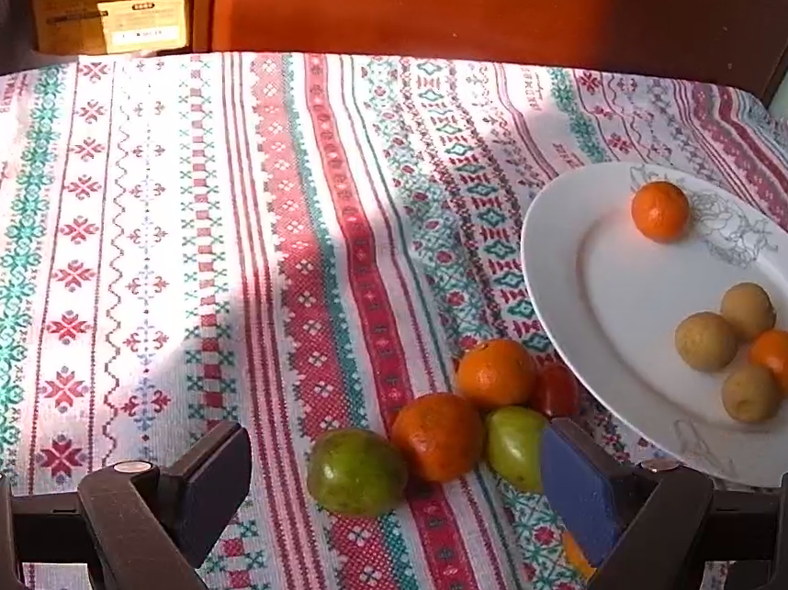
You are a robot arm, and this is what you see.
Query: Now find how far the striped embroidered cloth @ (132, 254) is from the white plate @ (613, 295).
a. 9 inches
b. 2 inches
c. 4 inches
d. 1 inch
Result: a
Query: Determine the physical width of the orange @ (439, 432). Measure in inches. No need to be exact.
Result: 1 inch.
Query: Check which of the striped embroidered cloth and the orange @ (439, 432) is farther from the camera.
a. the striped embroidered cloth
b. the orange
Result: a
